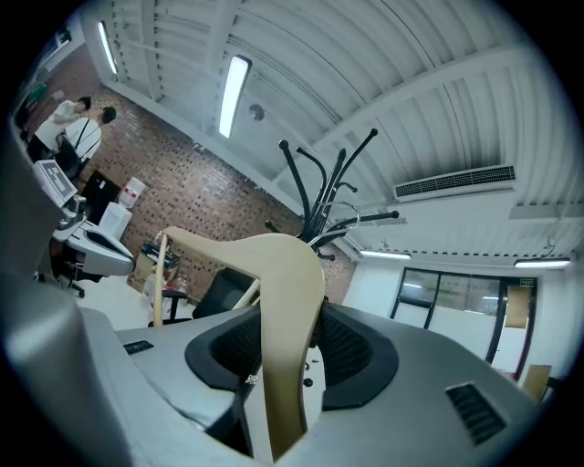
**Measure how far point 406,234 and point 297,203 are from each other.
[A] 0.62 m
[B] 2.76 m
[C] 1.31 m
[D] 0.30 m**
B

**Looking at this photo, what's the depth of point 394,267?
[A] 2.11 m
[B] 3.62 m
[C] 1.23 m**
B

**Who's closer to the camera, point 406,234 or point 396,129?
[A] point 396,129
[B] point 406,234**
A

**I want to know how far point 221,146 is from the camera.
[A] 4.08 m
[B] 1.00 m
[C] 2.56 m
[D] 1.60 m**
C

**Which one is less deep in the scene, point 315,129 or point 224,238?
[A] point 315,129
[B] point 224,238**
A

